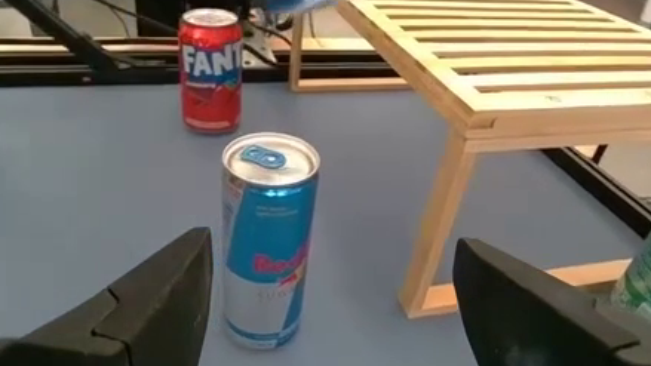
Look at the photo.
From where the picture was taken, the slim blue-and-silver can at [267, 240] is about 10.1 inches away.
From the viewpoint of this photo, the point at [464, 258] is 4.1 inches away.
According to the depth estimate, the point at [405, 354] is 12.7 inches from the camera.
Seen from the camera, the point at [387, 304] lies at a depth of 14.1 inches.
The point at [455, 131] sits 10.7 inches from the camera.
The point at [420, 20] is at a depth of 15.1 inches.
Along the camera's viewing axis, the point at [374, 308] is 13.9 inches out.
